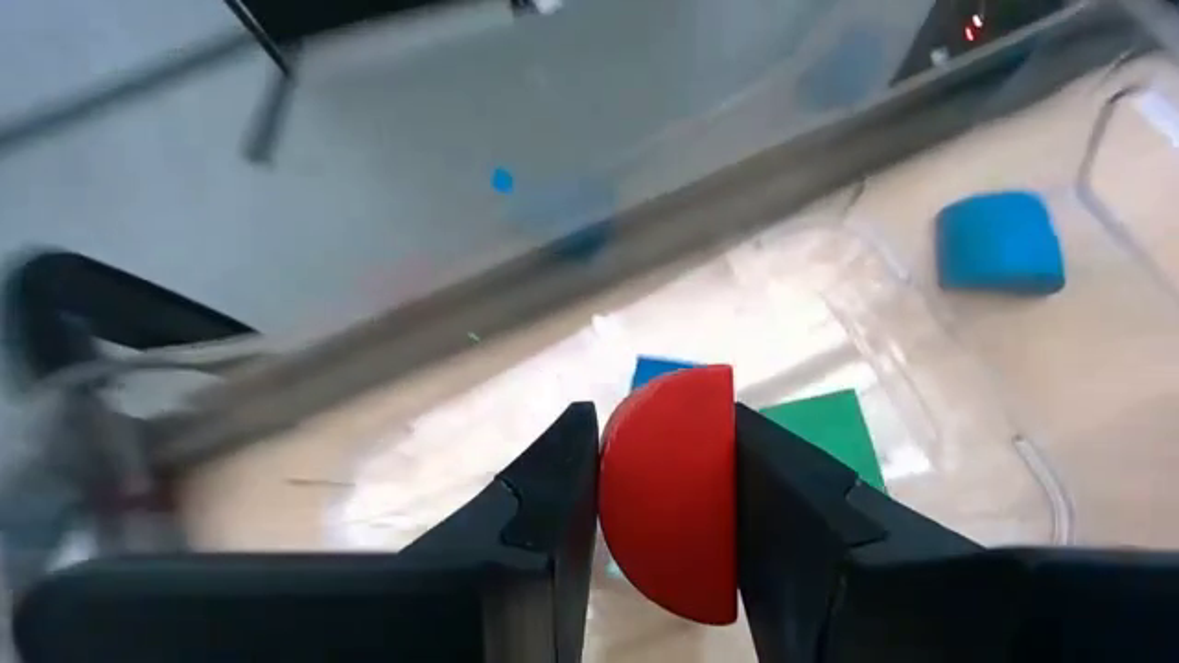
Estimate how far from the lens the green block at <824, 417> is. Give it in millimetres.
I'd say 184 mm.
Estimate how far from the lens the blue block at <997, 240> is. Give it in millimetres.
I'd say 201 mm.
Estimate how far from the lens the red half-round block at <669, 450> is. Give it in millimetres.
I'd say 87 mm.
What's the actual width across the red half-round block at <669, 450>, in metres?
About 0.02 m, judging by the image.
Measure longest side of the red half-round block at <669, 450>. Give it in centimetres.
around 3 cm
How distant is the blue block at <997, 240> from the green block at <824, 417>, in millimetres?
About 90 mm, straight-line.
